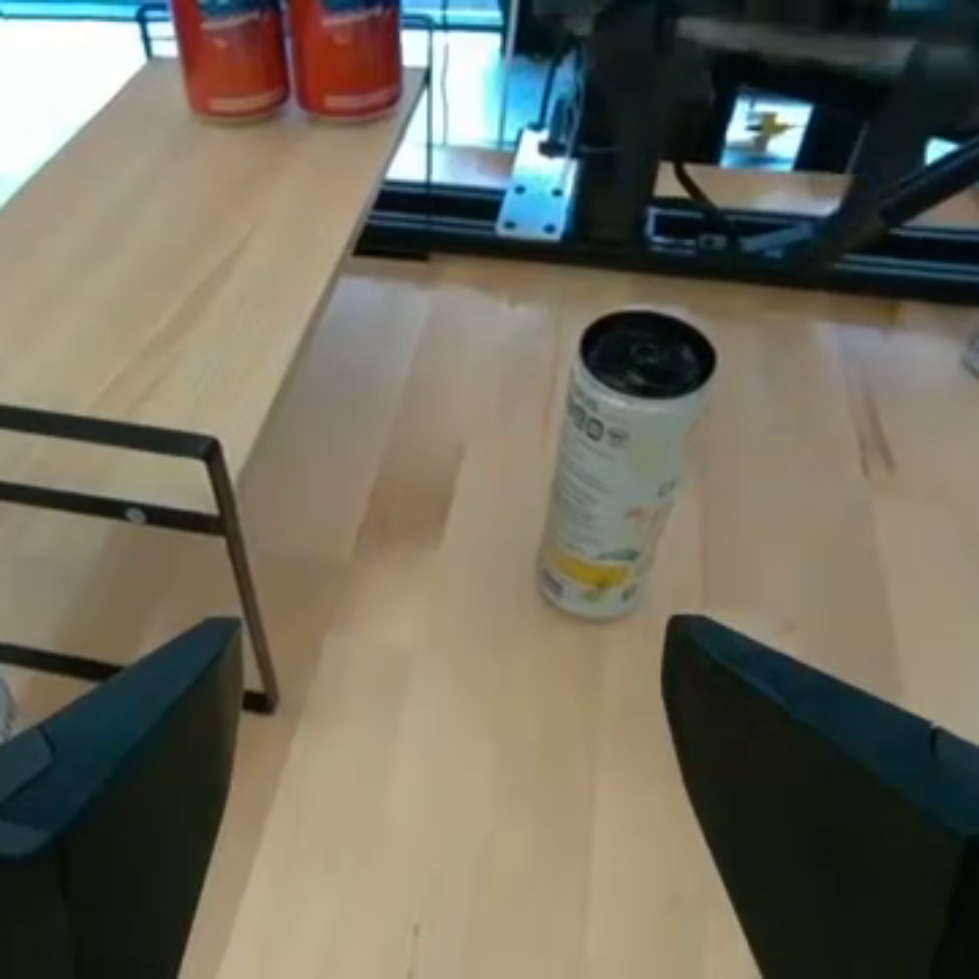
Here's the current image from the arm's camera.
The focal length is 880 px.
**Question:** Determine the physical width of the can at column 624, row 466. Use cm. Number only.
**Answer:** 5.5

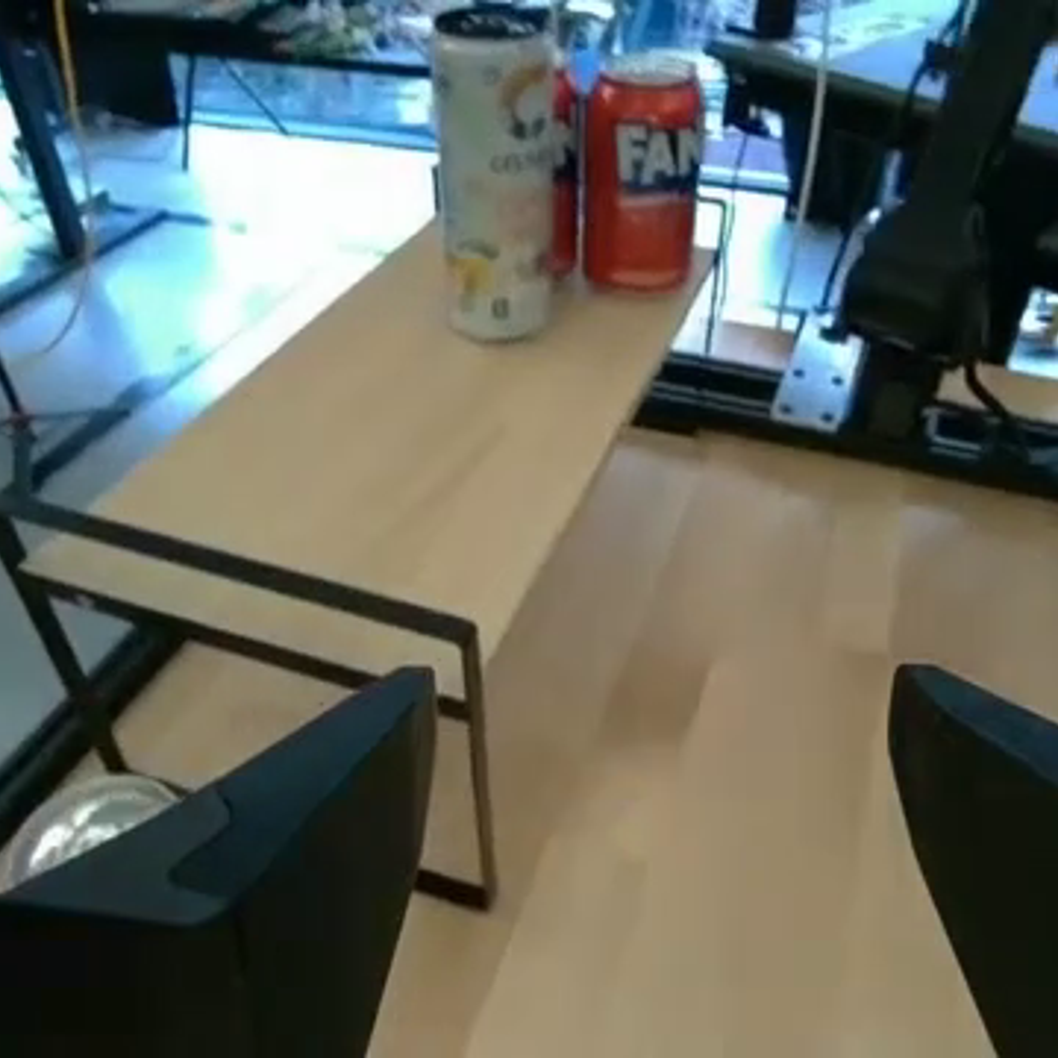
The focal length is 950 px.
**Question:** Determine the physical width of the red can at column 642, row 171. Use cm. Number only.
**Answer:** 6.3

